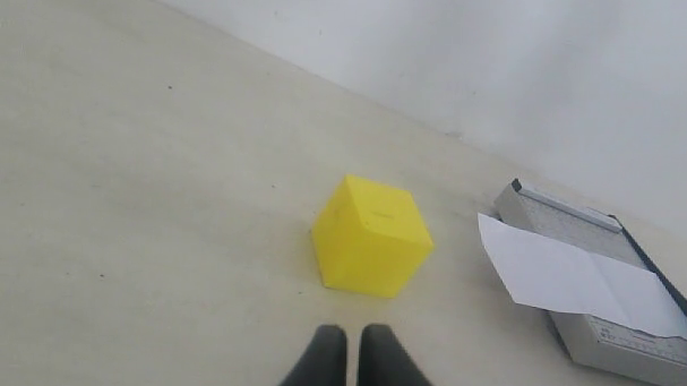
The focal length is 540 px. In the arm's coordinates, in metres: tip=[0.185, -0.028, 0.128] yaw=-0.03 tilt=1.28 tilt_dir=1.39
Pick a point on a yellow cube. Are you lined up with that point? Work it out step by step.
Yellow cube: at (370, 234)
Going straight down, the gripper lands: below the image
Gap right in the image ≈ 0.072 m
Gap up in the image ≈ 0.206 m
Image right, in the arm's axes = (cos(yaw), sin(yaw)) = (cos(-0.03), sin(-0.03)) = (1.000, -0.030)
Image up, in the arm's axes = (-sin(yaw), cos(yaw)) = (0.030, 1.000)
Move = gap right × image right + gap up × image up = 0.072 × (1.000, -0.030) + 0.206 × (0.030, 1.000) = (0.078, 0.204) m
Target = tip + move = (0.185, -0.028) + (0.078, 0.204) = (0.263, 0.176) m
Distance to move = √(0.078² + 0.204²) = 0.218 m
Lined up (within 0.02 m)? 0.218 ≥ 0.02, so no
